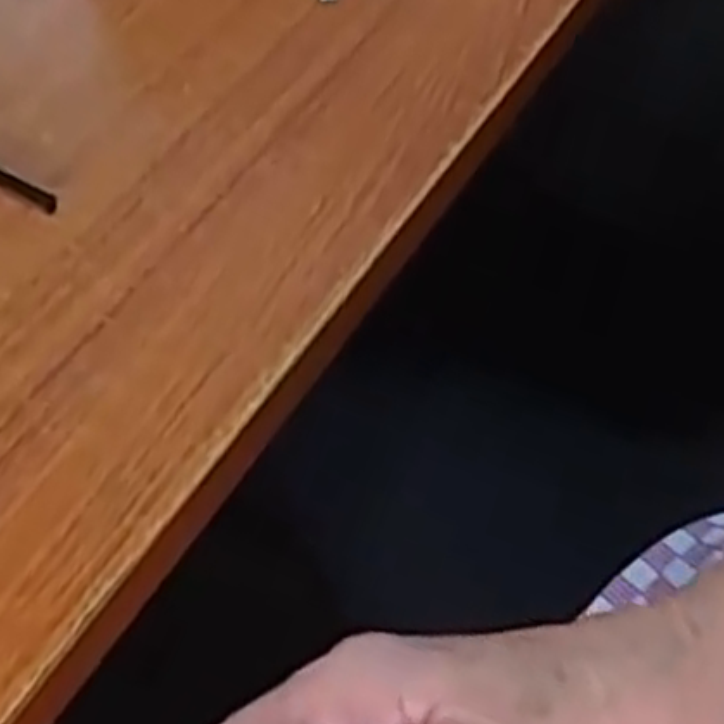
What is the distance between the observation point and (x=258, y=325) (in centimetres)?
40.2

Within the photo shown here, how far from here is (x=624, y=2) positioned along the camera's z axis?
0.622 meters

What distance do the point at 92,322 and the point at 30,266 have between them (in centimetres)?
3.4

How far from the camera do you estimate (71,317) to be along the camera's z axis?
405 millimetres

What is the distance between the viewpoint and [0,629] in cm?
34.7

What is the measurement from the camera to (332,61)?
46.6 centimetres

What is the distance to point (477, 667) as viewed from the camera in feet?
0.889

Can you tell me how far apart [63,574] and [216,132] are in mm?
183

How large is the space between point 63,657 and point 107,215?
0.162 meters

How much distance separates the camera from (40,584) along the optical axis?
355mm

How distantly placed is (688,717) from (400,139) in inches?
9.83

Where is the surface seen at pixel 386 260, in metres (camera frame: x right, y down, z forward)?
(0.009, -0.038, 0.422)

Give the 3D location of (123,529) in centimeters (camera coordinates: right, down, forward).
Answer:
(-7.2, 5.0, 36.4)

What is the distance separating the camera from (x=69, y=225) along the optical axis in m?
0.426

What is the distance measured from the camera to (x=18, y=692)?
1.113 feet

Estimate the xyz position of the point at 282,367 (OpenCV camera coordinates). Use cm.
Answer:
(-2.6, 0.1, 39.2)

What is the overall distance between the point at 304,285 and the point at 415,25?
136 mm

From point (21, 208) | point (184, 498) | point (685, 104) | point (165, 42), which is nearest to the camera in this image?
point (184, 498)

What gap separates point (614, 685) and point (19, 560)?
183 millimetres

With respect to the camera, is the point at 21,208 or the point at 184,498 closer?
the point at 184,498

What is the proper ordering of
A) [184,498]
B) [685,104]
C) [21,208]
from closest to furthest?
1. [184,498]
2. [21,208]
3. [685,104]

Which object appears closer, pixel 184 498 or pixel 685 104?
pixel 184 498
